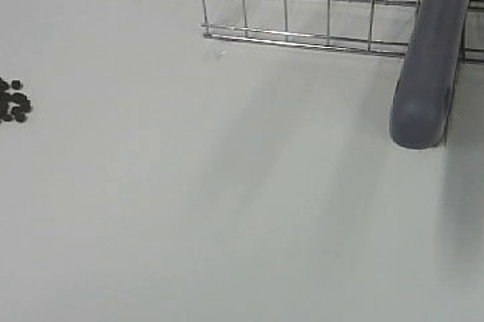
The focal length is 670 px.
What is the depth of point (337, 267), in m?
0.427
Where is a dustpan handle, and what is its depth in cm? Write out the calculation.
Position in the image: (424, 88)
Endpoints: (409, 47), (457, 56)
Apparent span = sqrt((457 - 409)^2 + (56 - 47)^2) = 49 px
Real span: about 2.6 cm
Depth = focal length * real span / apparent span = 670 * 2.6 / 49 = 35.6 cm
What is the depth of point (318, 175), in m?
0.480
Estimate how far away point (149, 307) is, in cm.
41.2
